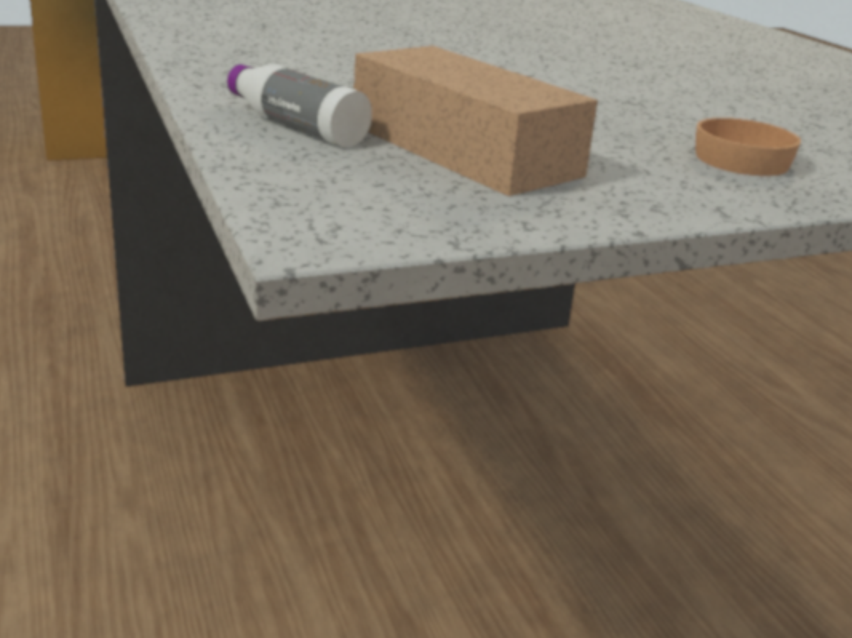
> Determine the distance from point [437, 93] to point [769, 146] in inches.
13in
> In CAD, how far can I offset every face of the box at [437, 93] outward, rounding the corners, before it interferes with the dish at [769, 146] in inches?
5in
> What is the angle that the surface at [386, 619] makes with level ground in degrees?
0 degrees
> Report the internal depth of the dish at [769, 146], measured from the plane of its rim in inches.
1in
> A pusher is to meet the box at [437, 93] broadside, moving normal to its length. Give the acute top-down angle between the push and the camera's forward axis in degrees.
50 degrees
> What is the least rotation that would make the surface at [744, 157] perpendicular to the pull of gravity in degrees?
82 degrees
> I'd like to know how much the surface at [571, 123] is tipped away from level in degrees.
90 degrees
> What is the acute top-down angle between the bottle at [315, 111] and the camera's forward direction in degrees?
50 degrees
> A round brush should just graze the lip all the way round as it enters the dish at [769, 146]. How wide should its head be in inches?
3in
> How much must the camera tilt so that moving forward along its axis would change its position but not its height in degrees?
28 degrees
